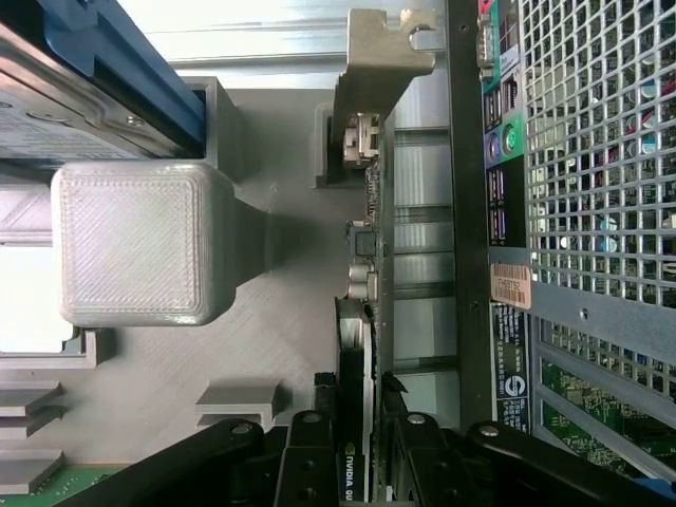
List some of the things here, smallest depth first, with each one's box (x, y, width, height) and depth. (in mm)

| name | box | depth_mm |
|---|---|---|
| blue metal hard drive | [0, 0, 206, 162] | 91 |
| gray plastic block | [195, 381, 87, 49] | 191 |
| gray plastic block | [0, 450, 63, 44] | 196 |
| green circuit board | [0, 466, 121, 41] | 200 |
| green circuit board | [542, 362, 134, 115] | 205 |

